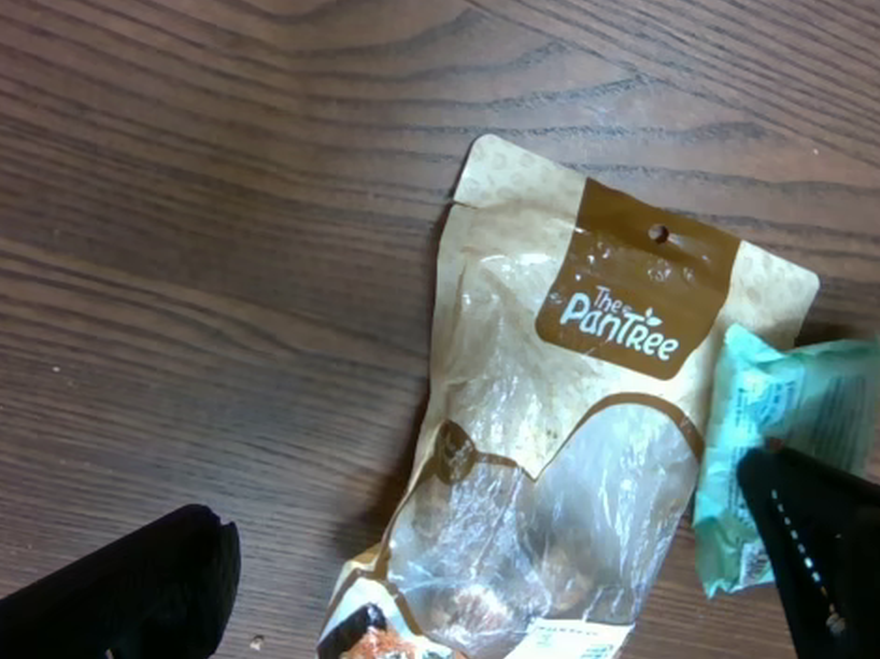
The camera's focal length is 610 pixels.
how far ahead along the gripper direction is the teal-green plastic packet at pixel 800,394 13.1 centimetres.
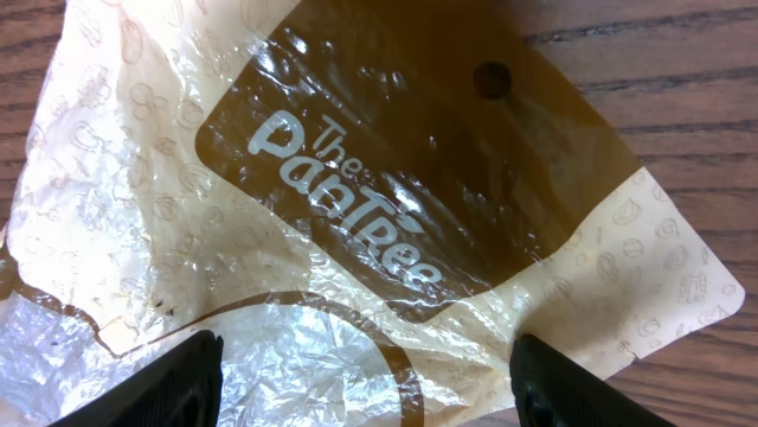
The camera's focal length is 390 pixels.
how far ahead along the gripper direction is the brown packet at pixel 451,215 1.0 centimetres.
